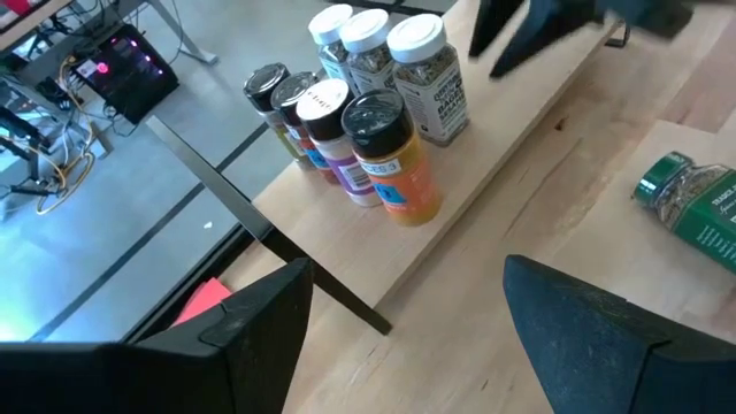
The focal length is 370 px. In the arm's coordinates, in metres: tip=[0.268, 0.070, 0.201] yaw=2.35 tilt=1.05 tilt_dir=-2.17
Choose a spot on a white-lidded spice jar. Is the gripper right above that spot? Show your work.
White-lidded spice jar: at (326, 23)
Going straight down, the gripper lands at: (482, 408)
Gap right in the image ≈ -0.067 m
Gap up in the image ≈ 0.291 m
Image right, in the arm's axes = (cos(yaw), sin(yaw)) = (cos(2.35), sin(2.35)) = (-0.703, 0.711)
Image up, in the arm's axes = (-sin(yaw), cos(yaw)) = (-0.711, -0.703)
Move = gap right * image right + gap up * image up = -0.067 * (-0.703, 0.711) + 0.291 * (-0.711, -0.703) = (-0.160, -0.252) m
Target = tip + move = (0.268, 0.070) + (-0.160, -0.252) = (0.108, -0.182) m
Length of the move = sqrt((-0.160)^2 + (-0.252)^2) = 0.299 m
Lined up (within 0.02 m)? 0.299 >= 0.02, so no
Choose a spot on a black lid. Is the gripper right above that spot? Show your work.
Black lid: at (376, 121)
Going straight down, the gripper lands at: (482, 408)
Gap right in the image ≈ -0.023 m
Gap up in the image ≈ 0.136 m
Image right, in the arm's axes = (cos(yaw), sin(yaw)) = (cos(2.35), sin(2.35)) = (-0.703, 0.711)
Image up, in the arm's axes = (-sin(yaw), cos(yaw)) = (-0.711, -0.703)
Move = gap right * image right + gap up * image up = -0.023 * (-0.703, 0.711) + 0.136 * (-0.711, -0.703) = (-0.081, -0.112) m
Target = tip + move = (0.268, 0.070) + (-0.081, -0.112) = (0.187, -0.042) m
Length of the move = sqrt((-0.081)^2 + (-0.112)^2) = 0.138 m
Lined up (within 0.02 m)? 0.138 >= 0.02, so no
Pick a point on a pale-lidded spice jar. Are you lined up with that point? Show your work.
Pale-lidded spice jar: at (428, 76)
Going straight down, the gripper lands at: (482, 408)
Gap right in the image ≈ 0.012 m (as if seen from straight overhead; perspective puts the point's pixel left of the landing spot)
Gap up in the image ≈ 0.204 m
Image right, in the arm's axes = (cos(yaw), sin(yaw)) = (cos(2.35), sin(2.35)) = (-0.703, 0.711)
Image up, in the arm's axes = (-sin(yaw), cos(yaw)) = (-0.711, -0.703)
Move = gap right * image right + gap up * image up = 0.012 * (-0.703, 0.711) + 0.204 * (-0.711, -0.703) = (-0.153, -0.135) m
Target = tip + move = (0.268, 0.070) + (-0.153, -0.135) = (0.115, -0.065) m
Length of the move = sqrt((-0.153)^2 + (-0.135)^2) = 0.204 m
Lined up (within 0.02 m)? 0.204 >= 0.02, so no
